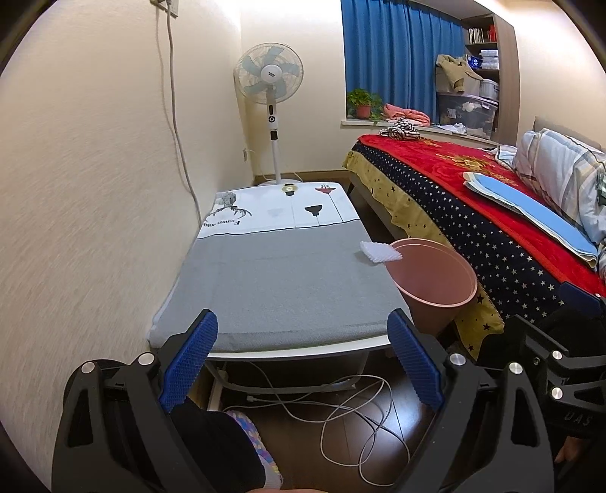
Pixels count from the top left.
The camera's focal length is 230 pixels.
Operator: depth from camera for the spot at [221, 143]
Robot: 90 centimetres
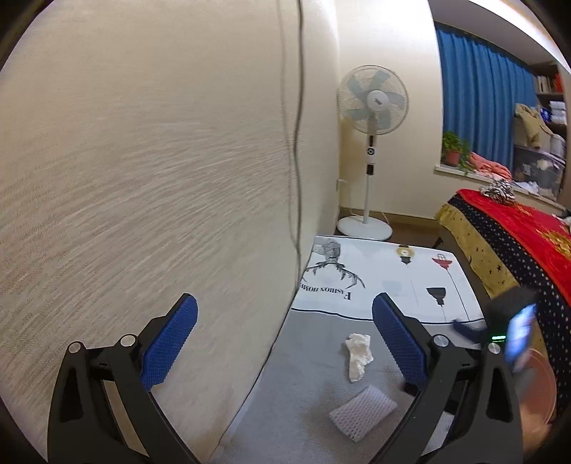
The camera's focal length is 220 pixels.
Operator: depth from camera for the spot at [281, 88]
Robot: 27 centimetres
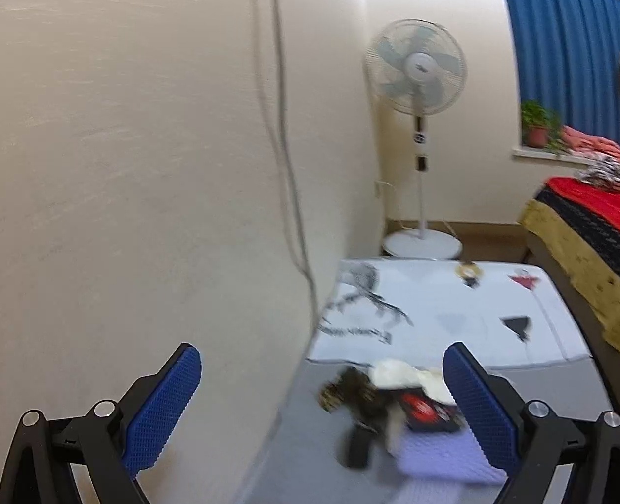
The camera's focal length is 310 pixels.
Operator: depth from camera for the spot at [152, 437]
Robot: 7 centimetres
